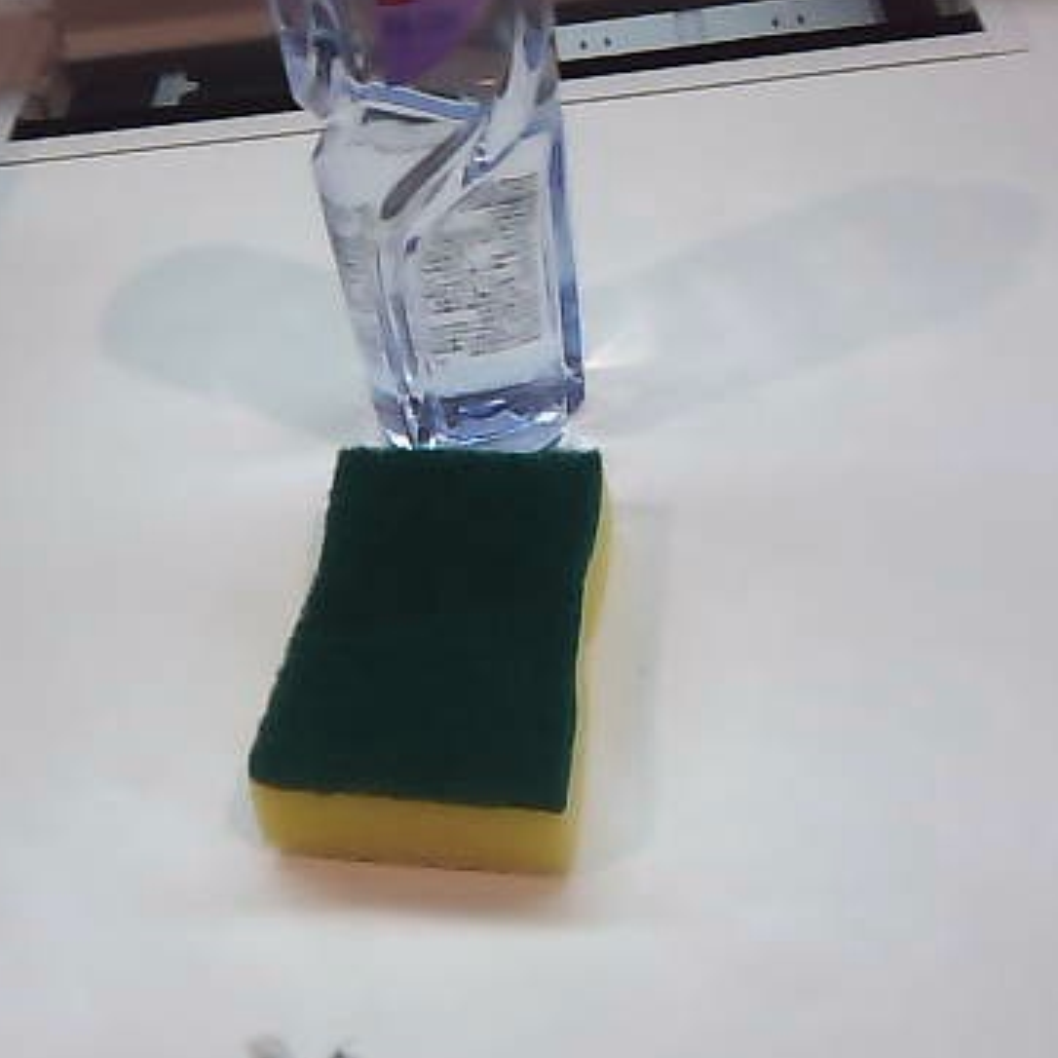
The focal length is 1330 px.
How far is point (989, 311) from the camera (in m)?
0.38
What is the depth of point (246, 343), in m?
0.42
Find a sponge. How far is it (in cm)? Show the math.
Position in the image: (416, 735)
Edge pixels: (294, 637), (576, 665)
Apparent size = sqrt((576 - 294)^2 + (665 - 637)^2) = 283 px
Real size: about 6.5 cm
Distance = focal length * real size / apparent size = 1330 * 6.5 / 283 = 30.5 cm
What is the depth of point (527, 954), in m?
0.28
